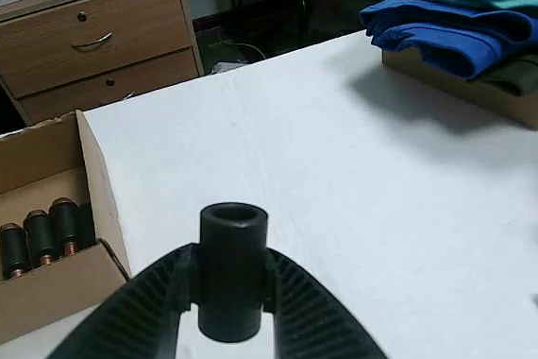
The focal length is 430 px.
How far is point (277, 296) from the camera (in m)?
0.113
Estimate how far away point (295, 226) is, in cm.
28.4
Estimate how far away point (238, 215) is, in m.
0.142
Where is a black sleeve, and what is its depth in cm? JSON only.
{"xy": [233, 269], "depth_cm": 12.9}
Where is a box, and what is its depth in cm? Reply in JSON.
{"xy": [95, 162], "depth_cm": 29.8}
